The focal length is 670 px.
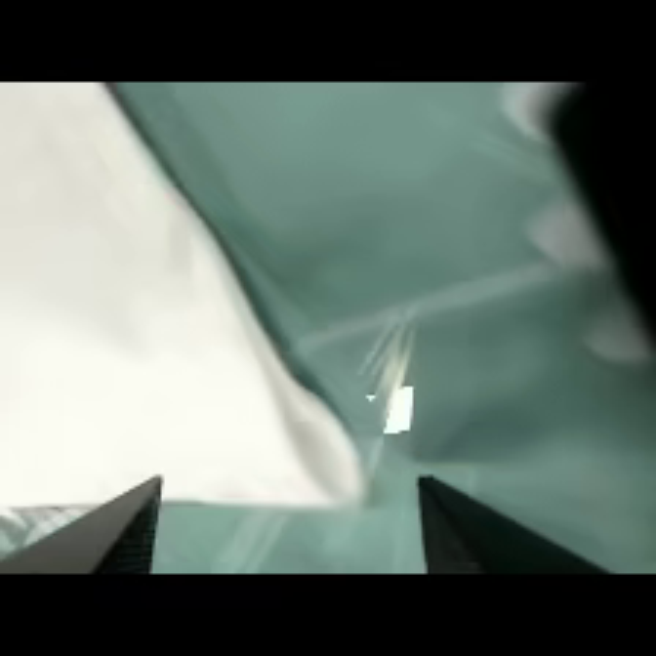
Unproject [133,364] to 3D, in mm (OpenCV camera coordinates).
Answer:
(-50, 0, 223)

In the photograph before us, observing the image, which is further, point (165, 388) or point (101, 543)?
point (165, 388)

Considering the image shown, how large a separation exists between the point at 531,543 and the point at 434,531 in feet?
0.119

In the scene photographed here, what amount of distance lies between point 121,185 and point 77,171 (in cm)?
1.4

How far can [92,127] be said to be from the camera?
0.166 m

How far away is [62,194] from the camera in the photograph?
0.186 m

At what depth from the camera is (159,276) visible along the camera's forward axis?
19.0cm

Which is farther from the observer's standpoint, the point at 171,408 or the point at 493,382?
the point at 171,408

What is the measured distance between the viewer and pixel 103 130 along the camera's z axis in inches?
6.51

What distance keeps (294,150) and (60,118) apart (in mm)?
65

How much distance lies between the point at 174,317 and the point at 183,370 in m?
0.021

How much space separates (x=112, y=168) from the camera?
17.2 cm

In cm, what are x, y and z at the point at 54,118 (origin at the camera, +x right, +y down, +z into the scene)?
(-5.8, -6.2, 17.0)

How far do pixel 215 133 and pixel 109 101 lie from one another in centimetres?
2.8

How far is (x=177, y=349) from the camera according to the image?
0.207 metres

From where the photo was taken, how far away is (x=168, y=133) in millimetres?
158

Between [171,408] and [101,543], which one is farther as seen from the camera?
[171,408]

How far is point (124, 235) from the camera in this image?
0.608 feet

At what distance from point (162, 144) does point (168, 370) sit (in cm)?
7.8

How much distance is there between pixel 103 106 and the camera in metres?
0.161

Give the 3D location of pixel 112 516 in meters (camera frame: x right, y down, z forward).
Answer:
(-0.041, 0.036, 0.160)
